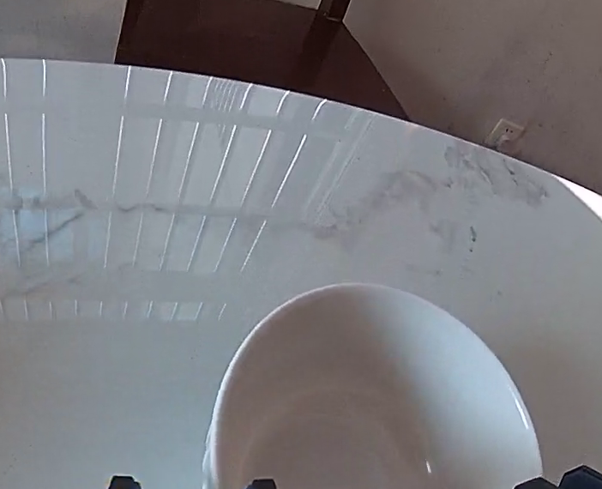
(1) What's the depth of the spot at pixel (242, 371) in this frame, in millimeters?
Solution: Around 132 millimeters.
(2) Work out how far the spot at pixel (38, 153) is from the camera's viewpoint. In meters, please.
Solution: Around 0.24 meters.
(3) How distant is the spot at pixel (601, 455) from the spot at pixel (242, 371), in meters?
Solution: Around 0.25 meters.
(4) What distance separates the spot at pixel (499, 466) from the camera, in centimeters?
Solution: Around 16 centimeters.
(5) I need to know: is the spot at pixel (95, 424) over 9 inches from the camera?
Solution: No.
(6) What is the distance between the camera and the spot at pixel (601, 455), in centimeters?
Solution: Around 26 centimeters.
